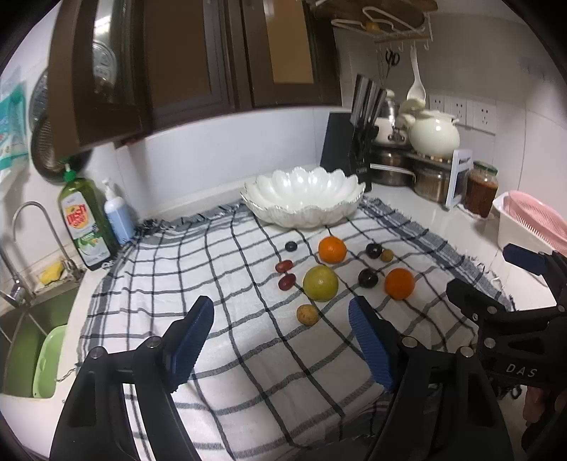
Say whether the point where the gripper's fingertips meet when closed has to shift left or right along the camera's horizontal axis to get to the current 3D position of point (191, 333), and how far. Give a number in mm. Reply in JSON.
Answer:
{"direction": "left", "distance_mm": 38}

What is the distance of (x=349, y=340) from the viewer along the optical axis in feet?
0.777

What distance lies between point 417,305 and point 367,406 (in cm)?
15.8

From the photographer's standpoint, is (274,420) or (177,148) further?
(177,148)

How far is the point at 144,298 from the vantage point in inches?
14.19

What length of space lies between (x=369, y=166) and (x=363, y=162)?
3.1 cm

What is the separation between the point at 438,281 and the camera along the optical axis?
27.6cm

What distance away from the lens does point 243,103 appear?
56.6 centimetres

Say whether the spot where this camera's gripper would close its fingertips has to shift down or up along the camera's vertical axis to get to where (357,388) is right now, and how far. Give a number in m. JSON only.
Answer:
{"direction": "down", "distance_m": 0.120}

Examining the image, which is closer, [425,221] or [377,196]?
[425,221]

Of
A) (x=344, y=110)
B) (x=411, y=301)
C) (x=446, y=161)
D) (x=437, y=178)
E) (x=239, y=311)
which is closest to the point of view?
(x=411, y=301)

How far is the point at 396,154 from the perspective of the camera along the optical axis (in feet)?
1.795

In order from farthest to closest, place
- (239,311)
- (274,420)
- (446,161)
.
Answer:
(446,161)
(239,311)
(274,420)

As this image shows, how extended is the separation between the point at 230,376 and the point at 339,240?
0.879 ft

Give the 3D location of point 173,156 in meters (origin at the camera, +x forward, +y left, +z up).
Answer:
(0.491, 0.280, 0.220)

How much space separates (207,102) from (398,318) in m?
0.764

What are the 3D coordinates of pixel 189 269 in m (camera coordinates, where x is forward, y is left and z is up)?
(0.428, 0.193, -0.060)

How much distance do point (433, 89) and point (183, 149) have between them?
80.9 cm

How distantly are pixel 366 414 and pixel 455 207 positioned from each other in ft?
1.914

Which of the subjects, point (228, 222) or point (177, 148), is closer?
point (177, 148)

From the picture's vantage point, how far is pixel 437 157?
1.448 ft

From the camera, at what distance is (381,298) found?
0.281m

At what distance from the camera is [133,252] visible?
0.468 m

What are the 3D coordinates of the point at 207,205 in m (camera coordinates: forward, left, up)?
(0.590, 0.210, 0.101)

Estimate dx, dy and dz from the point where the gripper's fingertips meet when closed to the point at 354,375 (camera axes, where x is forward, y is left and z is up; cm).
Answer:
(6.5, -8.0, -11.1)

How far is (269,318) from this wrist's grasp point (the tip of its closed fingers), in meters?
0.177

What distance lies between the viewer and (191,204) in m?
0.567
